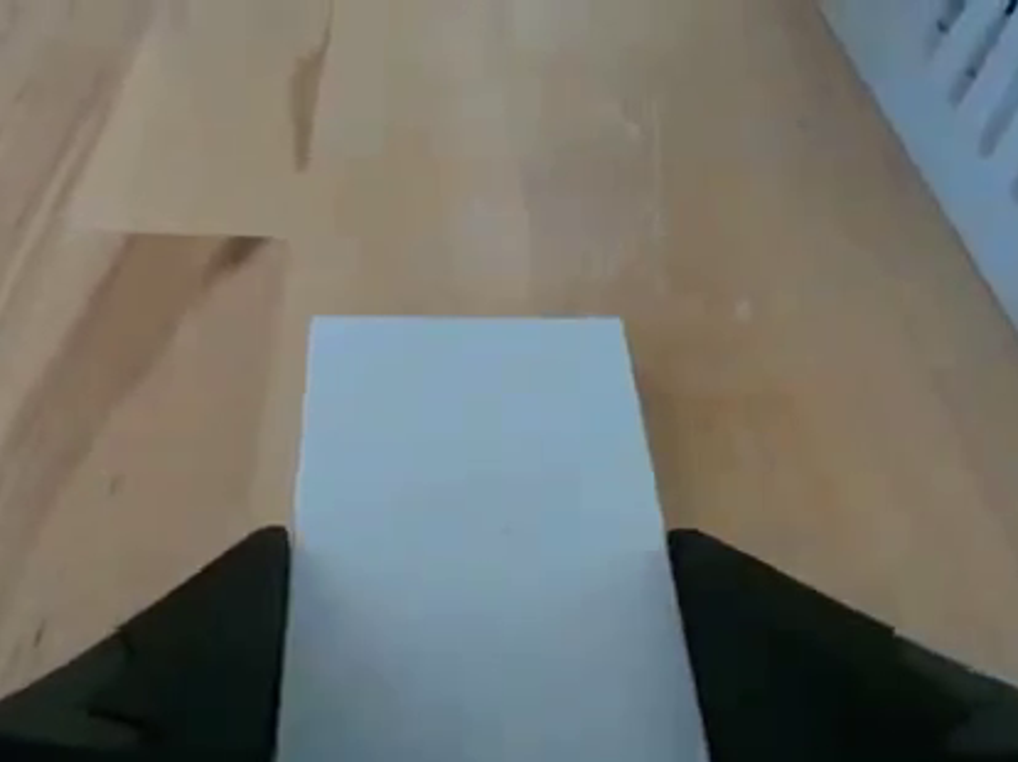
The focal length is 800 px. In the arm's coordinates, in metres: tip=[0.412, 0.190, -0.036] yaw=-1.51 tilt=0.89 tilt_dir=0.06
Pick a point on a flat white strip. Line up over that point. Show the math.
Flat white strip: pixel (473, 542)
Going straight down, the gripper lands at: (501, 578)
Error right in the picture ≈ -0.004 m
Error up in the picture ≈ 0.003 m
Picture right, in the arm's axes = (cos(yaw), sin(yaw)) = (cos(-1.51), sin(-1.51)) = (0.061, -0.998)
Picture up, in the arm's axes = (-sin(yaw), cos(yaw)) = (0.998, 0.061)
Move = error right × picture right + error up × picture up = -0.004 × (0.061, -0.998) + 0.003 × (0.998, 0.061) = (0.003, 0.004) m
Goal = tip + move = (0.412, 0.190) + (0.003, 0.004) = (0.415, 0.194) m
Length of the move = √(0.003² + 0.004²) = 0.005 m
Lined up before the move (within 0.02 m)? 0.005 < 0.02, so yes
